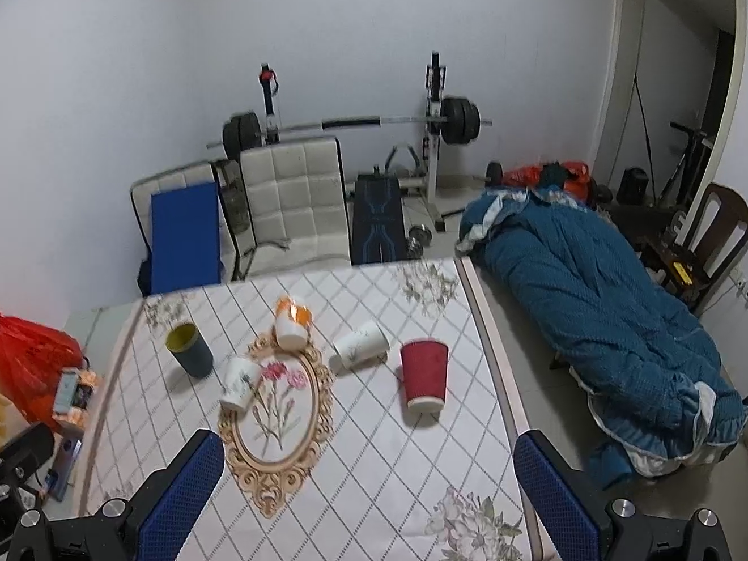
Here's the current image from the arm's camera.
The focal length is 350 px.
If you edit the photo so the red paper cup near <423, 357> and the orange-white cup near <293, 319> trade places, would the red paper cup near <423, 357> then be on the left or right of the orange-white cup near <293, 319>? left
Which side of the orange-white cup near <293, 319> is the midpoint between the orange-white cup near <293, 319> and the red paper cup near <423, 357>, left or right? right
